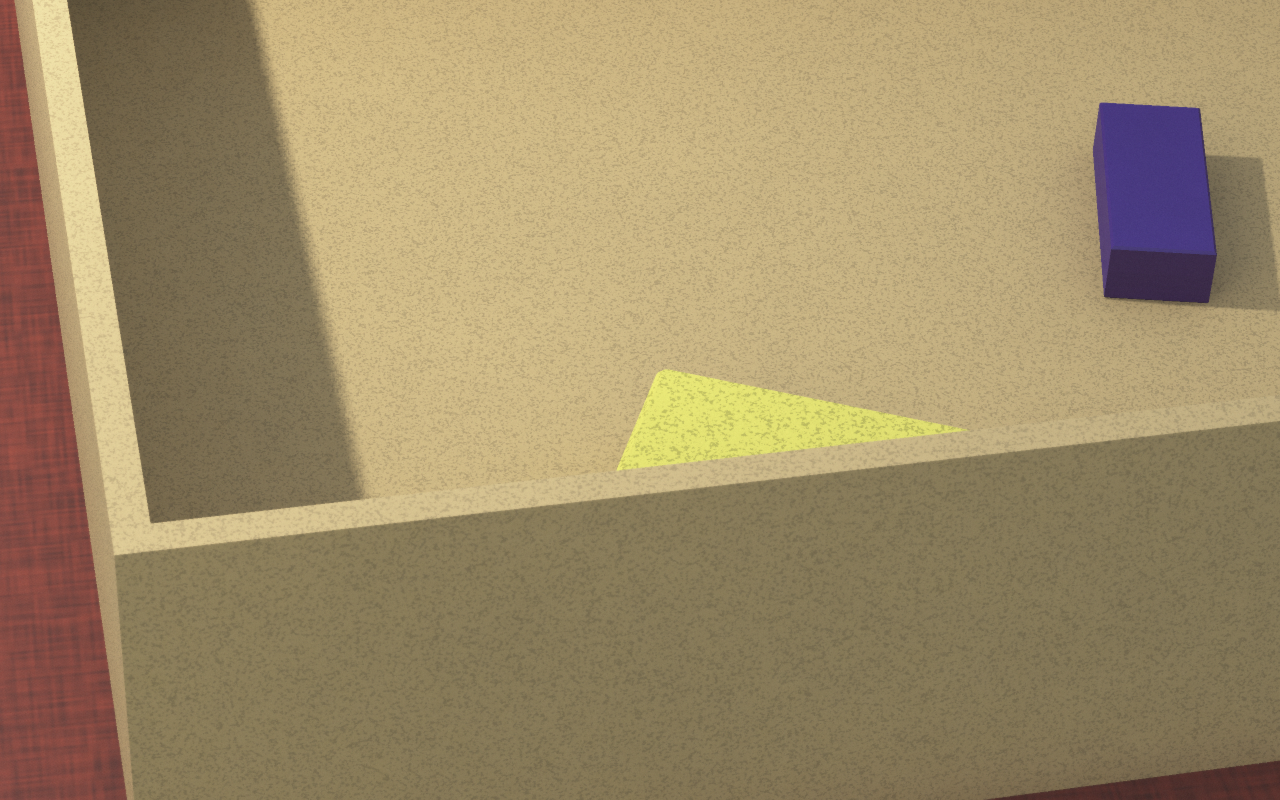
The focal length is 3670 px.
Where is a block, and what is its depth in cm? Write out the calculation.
Location: (1153, 203)
Edges: (1097, 206), (1209, 198)
Size in pixels = sqrt((1209 - 1097)**2 + (206 - 198)**2) = 112 px
Real size ~ 3.4 cm
Depth = focal length * real size / size in pixels = 3670 * 3.4 / 112 = 111.4 cm
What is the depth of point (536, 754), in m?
0.895
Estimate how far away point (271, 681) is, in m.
0.860
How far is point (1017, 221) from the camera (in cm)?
112.0
